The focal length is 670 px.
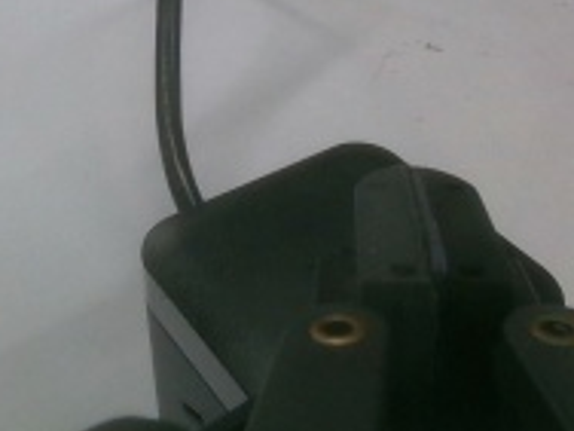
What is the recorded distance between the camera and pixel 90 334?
17.3 cm

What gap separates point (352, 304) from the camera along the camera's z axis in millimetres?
81

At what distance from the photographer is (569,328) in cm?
7.1

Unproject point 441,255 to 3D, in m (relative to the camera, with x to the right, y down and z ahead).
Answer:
(0.020, 0.005, 0.085)

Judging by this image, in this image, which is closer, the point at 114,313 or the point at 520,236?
the point at 114,313

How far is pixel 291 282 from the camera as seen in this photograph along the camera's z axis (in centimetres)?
10.6

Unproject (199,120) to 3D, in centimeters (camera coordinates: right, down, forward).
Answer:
(-3.1, -3.4, 24.0)

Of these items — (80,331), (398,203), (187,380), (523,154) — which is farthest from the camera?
(523,154)

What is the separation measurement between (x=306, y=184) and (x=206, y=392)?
43 millimetres

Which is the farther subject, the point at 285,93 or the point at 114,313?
the point at 285,93

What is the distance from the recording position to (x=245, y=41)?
0.28 metres

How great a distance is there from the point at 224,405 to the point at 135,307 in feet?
0.25

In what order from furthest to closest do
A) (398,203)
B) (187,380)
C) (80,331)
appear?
(80,331), (187,380), (398,203)

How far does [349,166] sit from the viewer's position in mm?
132

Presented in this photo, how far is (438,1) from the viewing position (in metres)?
0.33

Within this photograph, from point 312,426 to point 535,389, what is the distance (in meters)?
0.02

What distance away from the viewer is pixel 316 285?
0.306ft

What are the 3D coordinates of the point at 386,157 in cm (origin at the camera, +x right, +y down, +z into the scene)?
(2.0, -1.2, 13.3)

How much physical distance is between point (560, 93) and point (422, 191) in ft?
0.66

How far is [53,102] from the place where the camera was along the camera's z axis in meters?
0.24

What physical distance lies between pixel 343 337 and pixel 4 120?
7.62 inches

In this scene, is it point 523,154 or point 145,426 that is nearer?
point 145,426
